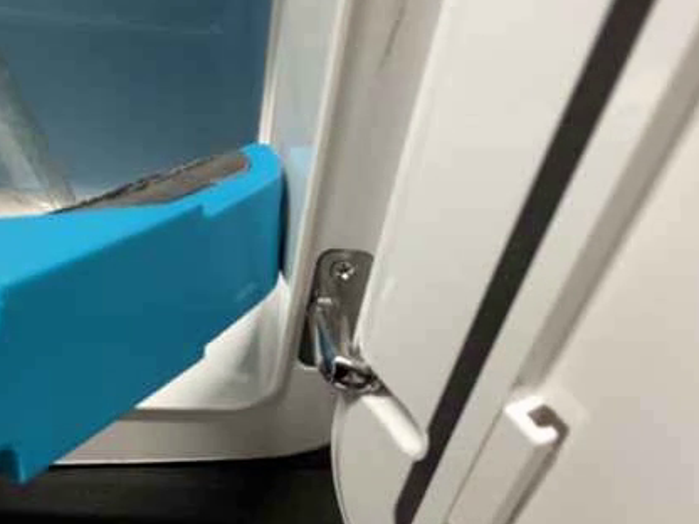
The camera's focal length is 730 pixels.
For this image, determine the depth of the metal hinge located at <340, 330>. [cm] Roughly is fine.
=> about 15 centimetres
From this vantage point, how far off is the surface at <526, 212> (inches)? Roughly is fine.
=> about 4 inches
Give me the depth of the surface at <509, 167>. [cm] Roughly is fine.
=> about 11 centimetres
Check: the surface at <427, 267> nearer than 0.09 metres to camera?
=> no
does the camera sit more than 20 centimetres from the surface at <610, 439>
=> no
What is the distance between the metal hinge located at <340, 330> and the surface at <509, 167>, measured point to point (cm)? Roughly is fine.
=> about 6 centimetres
